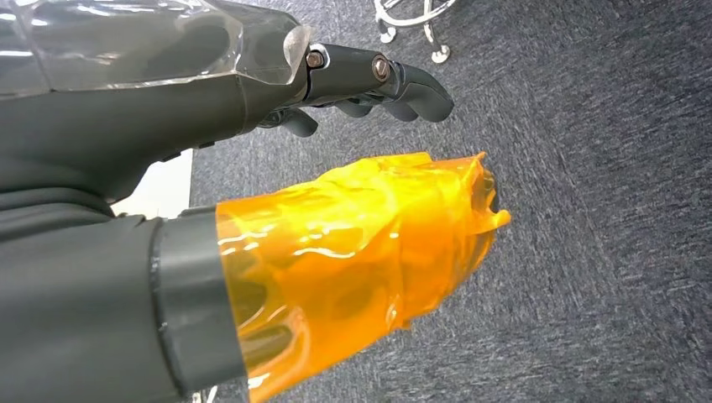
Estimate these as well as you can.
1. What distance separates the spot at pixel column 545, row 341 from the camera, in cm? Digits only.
60.9
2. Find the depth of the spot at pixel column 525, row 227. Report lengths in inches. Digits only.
26.8
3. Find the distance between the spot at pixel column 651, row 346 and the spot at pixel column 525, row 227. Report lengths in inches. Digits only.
10.0
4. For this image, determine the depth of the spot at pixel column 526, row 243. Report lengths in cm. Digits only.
67.1
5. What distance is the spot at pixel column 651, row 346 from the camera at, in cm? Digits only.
52.8
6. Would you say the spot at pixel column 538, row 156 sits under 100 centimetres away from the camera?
yep
